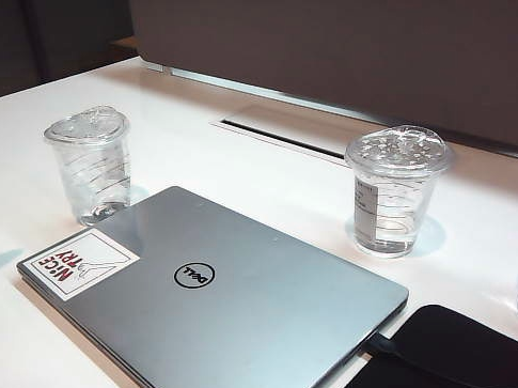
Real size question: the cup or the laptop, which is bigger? The laptop
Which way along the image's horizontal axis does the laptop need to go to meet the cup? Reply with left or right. Left
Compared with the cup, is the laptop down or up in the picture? Down
